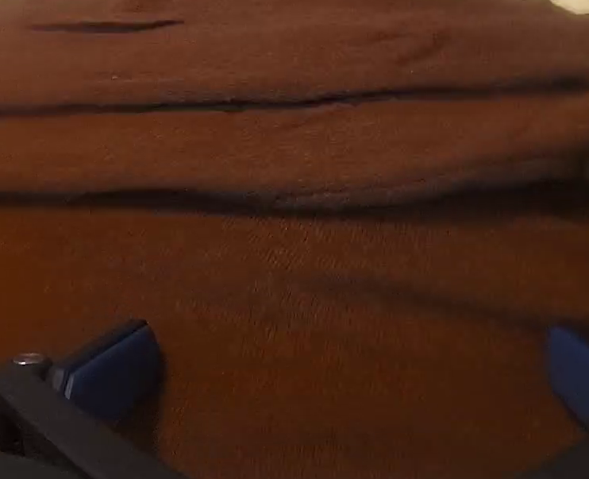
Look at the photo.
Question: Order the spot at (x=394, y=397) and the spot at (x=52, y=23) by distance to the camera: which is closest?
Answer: spot at (x=394, y=397)

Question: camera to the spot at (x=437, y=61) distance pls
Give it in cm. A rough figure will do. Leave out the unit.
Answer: 23

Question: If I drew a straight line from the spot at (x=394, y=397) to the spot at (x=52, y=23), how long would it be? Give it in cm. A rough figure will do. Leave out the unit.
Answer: 28

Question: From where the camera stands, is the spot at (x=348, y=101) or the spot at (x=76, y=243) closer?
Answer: spot at (x=76, y=243)

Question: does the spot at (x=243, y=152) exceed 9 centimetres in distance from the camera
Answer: yep

